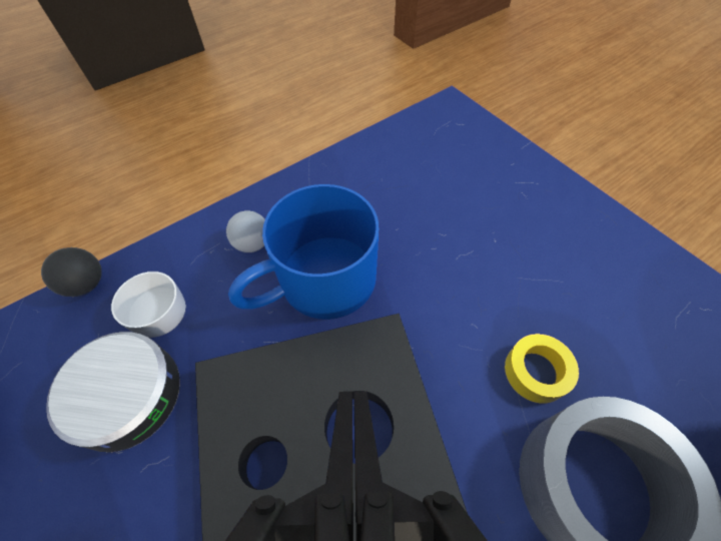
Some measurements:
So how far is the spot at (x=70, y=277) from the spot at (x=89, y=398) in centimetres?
11 centimetres
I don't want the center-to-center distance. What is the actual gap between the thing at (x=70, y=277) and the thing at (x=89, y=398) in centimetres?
6 centimetres
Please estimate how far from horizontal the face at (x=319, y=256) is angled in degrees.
0 degrees
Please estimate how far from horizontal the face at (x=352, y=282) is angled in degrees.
89 degrees
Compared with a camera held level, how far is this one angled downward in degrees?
58 degrees
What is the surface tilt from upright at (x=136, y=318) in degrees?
90 degrees
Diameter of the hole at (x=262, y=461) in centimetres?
3 centimetres
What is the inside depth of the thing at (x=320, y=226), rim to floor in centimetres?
7 centimetres
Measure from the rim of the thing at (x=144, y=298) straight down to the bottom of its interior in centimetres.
2 centimetres
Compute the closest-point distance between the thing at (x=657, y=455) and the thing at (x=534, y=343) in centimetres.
1 centimetre
